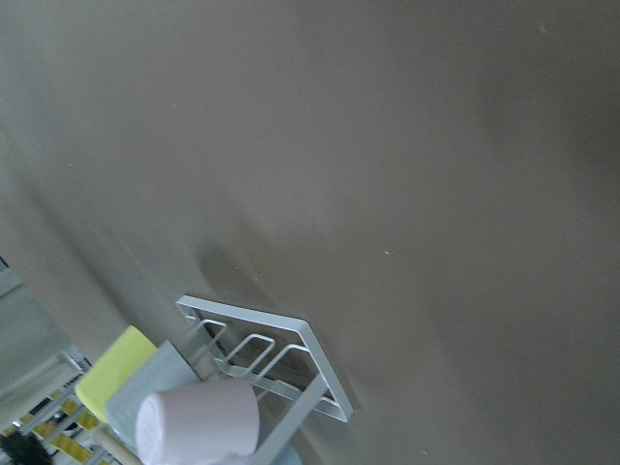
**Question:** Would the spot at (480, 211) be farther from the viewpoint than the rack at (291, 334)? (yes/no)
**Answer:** no

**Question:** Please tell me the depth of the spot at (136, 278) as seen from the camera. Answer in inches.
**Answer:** 26.0

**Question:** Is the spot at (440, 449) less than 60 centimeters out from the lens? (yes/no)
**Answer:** yes

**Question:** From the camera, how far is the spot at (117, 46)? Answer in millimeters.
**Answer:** 343

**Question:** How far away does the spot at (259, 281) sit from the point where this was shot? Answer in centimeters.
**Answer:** 43.0

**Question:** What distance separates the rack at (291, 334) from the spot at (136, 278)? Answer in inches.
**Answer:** 13.0

